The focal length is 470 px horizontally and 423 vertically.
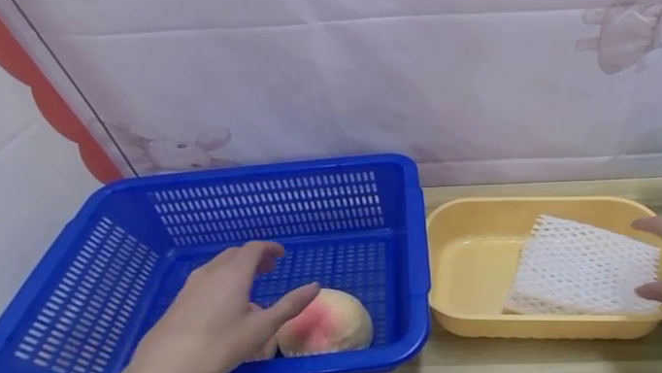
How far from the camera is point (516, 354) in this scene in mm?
404

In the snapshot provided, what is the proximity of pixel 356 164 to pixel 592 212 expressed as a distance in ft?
0.89

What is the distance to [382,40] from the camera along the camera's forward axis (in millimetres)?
491

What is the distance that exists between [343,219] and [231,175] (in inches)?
5.34

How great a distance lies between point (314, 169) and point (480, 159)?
21.1 centimetres

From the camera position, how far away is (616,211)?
18.37 inches

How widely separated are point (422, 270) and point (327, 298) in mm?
85

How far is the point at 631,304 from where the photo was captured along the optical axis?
352mm

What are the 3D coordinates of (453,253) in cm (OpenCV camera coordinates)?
(13.3, 8.2, 50.0)

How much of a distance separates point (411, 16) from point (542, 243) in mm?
284

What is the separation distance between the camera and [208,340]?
293 mm

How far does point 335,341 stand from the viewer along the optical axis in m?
0.40

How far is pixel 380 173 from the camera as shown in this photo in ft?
1.72

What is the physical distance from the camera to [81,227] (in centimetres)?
53.3

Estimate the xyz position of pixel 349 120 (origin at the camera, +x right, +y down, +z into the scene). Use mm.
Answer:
(23, -87, 569)

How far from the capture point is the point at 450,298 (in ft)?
1.51

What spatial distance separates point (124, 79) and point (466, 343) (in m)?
0.47

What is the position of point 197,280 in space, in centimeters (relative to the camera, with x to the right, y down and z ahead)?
(-8.3, 6.8, 32.9)
